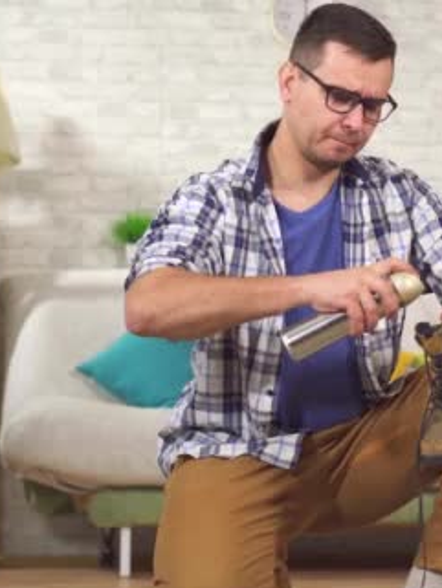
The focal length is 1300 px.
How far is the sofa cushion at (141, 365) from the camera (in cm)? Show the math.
Endpoints: (79, 363), (189, 379)
True span ≈ 36.2 cm
Span in the image = sqrt((189 - 79)^2 + (379 - 363)^2) = 111 px
Distance = focal length * true span / span in the image = 1300 * 36.2 / 111 = 424.0 cm
